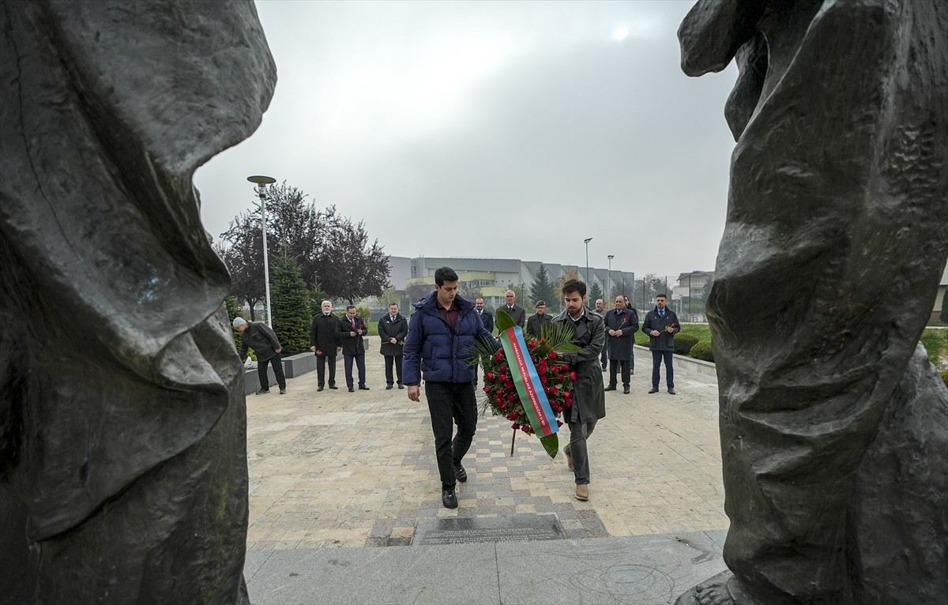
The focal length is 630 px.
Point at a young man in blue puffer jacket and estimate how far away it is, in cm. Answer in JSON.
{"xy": [445, 373], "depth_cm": 478.1}
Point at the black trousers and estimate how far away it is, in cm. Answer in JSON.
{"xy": [446, 415], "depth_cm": 481.2}
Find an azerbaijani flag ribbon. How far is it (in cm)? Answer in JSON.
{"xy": [528, 383], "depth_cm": 463.1}
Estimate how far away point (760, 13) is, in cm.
224.0
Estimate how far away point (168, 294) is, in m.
1.815
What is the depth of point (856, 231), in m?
2.000
